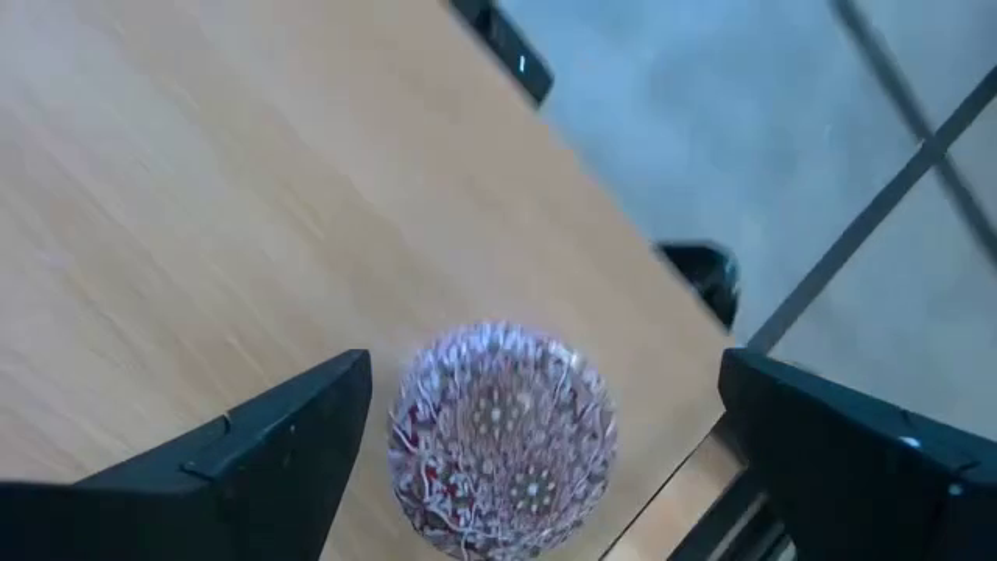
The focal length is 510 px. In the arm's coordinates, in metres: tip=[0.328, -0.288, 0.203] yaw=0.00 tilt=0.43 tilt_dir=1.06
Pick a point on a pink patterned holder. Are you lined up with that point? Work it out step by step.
Pink patterned holder: pixel (510, 469)
Spot straight below the gripper: (501, 340)
Gap right in the image ≈ -0.008 m
Gap up in the image ≈ -0.025 m
Image right, in the arm's axes = (cos(yaw), sin(yaw)) = (cos(0.00), sin(0.00)) = (1.000, 0.000)
Image up, in the arm's axes = (-sin(yaw), cos(yaw)) = (0.000, 1.000)
Move = gap right · image right + gap up · image up = -0.008 · (1.000, 0.000) + (-0.025) · (0.000, 1.000) = (-0.008, -0.025) m
Target = tip + move = (0.328, -0.288) + (-0.008, -0.025) = (0.320, -0.313) m
Distance to move = √((-0.008)² + (-0.025)²) = 0.026 m
Lined up (within 0.02 m)? 0.026 ≥ 0.02, so no
